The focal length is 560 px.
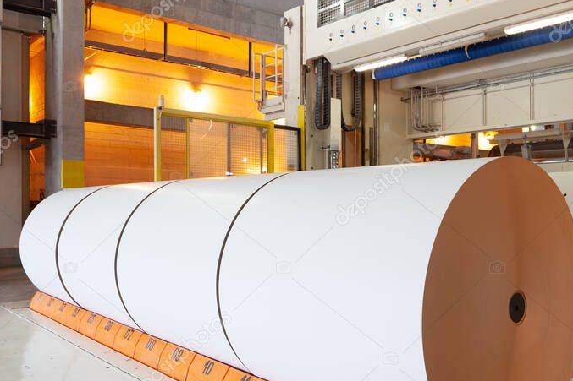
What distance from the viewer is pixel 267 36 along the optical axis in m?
14.2

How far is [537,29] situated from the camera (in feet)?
17.0

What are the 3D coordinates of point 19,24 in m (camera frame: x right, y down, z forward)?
(-4.78, -2.99, 10.84)

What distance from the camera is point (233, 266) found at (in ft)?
9.01

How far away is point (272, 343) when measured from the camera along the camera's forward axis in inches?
99.8

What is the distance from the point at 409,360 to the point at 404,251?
0.38 meters

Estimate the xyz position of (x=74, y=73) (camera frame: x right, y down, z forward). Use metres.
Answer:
(-3.67, -2.03, 10.38)

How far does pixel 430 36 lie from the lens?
5.49 meters

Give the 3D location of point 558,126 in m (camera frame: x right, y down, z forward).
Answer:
(2.94, -0.70, 5.83)

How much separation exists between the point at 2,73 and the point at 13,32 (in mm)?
800

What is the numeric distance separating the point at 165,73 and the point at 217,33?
9.11 feet

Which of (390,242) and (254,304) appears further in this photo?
(254,304)

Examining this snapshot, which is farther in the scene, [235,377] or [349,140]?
[349,140]

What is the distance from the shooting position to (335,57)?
6.48 meters

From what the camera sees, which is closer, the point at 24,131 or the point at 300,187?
the point at 300,187

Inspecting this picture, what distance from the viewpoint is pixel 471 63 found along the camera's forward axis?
240 inches

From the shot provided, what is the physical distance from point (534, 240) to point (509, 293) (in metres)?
0.27

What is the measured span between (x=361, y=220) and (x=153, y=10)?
11237 mm

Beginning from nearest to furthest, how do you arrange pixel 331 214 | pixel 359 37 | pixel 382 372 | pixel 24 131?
1. pixel 382 372
2. pixel 331 214
3. pixel 359 37
4. pixel 24 131

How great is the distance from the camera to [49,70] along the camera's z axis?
10.7 metres

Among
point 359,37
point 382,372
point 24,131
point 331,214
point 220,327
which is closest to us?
point 382,372

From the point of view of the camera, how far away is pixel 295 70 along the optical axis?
22.9 feet

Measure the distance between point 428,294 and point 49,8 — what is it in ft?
34.7
